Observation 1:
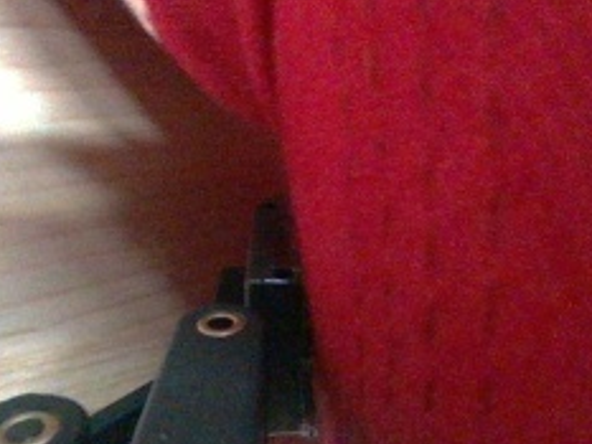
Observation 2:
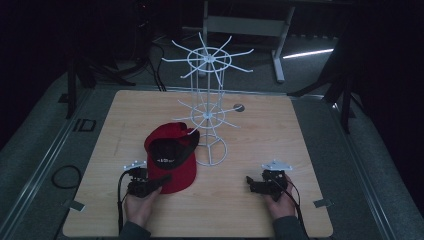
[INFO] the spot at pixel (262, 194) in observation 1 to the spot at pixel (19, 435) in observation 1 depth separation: 8.4 cm.
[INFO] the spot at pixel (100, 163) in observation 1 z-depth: 11.9 cm.
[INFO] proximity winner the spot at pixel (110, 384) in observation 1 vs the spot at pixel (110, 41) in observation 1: The spot at pixel (110, 384) in observation 1.
